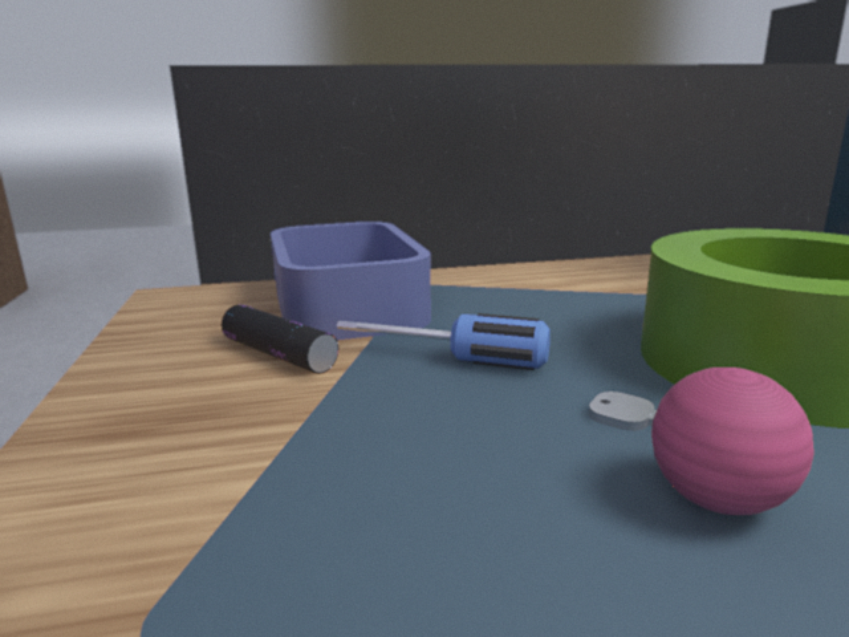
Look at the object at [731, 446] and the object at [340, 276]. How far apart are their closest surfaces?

15 cm

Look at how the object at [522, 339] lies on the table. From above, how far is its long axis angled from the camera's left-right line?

18°

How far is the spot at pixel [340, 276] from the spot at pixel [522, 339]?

9 cm

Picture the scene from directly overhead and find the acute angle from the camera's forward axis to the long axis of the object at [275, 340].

49°

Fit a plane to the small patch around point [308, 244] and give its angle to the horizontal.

90°

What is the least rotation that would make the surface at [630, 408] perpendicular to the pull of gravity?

0°

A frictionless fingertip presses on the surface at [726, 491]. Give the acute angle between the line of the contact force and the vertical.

76°

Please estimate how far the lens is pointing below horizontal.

19°

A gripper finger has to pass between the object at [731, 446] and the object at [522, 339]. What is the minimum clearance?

7 cm

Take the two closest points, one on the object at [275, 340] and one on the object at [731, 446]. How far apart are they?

14 cm

